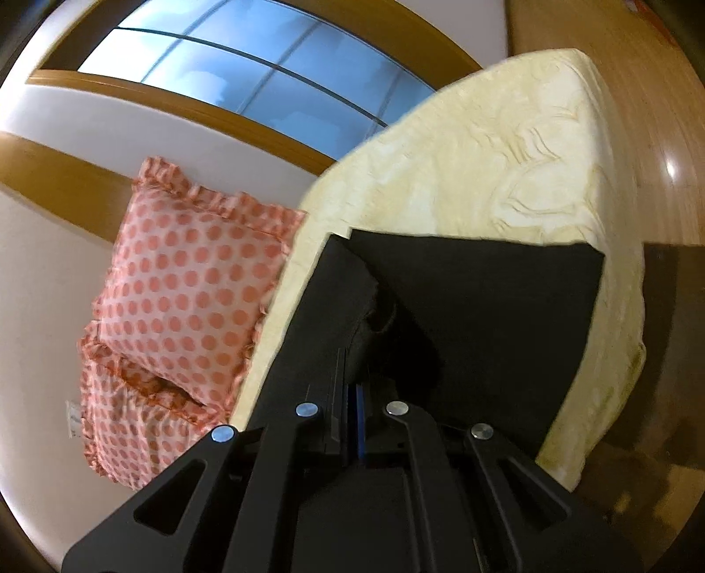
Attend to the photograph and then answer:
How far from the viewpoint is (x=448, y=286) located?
0.351ft

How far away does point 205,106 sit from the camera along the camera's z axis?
1.642 feet

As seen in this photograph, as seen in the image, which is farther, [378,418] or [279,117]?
[279,117]

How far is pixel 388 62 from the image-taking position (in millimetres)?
1009

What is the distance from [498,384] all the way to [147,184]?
0.655m

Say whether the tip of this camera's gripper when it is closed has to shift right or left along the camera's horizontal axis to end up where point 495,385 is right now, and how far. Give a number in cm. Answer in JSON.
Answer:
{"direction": "right", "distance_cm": 4.6}

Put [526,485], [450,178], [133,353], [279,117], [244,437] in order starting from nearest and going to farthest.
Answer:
[526,485] < [244,437] < [450,178] < [133,353] < [279,117]

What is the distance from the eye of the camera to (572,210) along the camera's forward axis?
67mm

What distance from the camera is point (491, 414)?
0.074 m

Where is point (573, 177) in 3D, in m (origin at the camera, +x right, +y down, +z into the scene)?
(0.080, -0.040, 0.068)

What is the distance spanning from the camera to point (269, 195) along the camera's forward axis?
0.603m

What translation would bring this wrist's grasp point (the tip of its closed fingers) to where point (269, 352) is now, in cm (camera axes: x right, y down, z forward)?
(-10.5, 4.6, 19.1)

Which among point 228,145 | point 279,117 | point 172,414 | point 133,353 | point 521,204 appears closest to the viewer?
point 521,204

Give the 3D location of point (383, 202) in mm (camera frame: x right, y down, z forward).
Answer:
(23, -62, 193)

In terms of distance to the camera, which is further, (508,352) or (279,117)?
(279,117)

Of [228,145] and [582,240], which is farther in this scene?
[228,145]

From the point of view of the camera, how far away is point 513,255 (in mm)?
83

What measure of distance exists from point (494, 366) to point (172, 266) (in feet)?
1.580

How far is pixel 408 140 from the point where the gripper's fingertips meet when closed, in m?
0.175

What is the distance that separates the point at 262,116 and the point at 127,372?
0.950 metres

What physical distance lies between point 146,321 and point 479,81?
57.0 centimetres

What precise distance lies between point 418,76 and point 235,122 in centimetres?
107.4

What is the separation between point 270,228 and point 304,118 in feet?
2.325

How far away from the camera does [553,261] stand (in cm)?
6.7

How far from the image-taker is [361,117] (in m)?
1.008

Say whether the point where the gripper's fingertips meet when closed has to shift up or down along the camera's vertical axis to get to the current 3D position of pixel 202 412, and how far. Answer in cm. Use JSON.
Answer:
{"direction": "down", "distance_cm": 24.7}

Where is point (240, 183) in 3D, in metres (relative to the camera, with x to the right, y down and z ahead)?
(-0.263, -0.245, 0.571)
